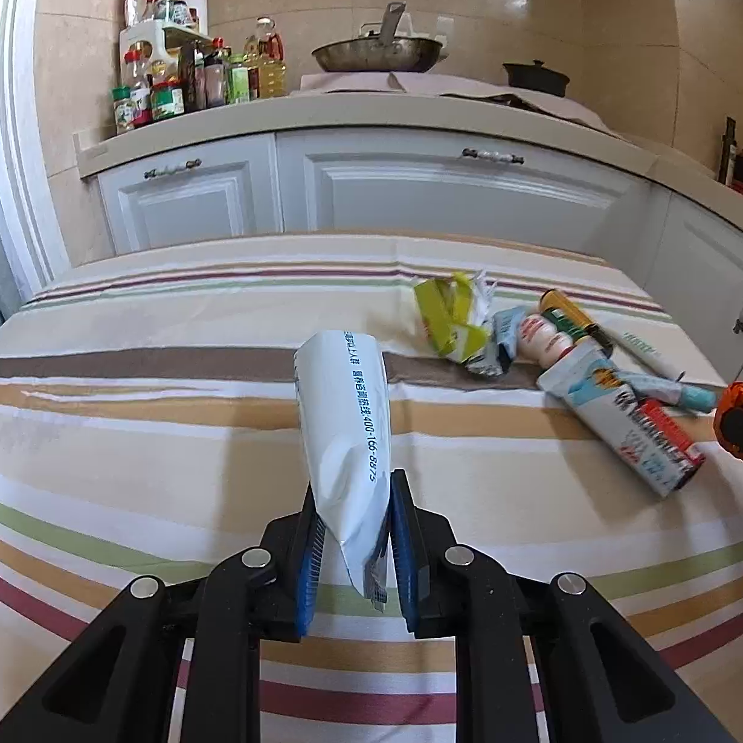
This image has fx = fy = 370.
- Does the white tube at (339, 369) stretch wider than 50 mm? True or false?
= false
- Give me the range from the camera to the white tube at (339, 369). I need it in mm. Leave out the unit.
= 131
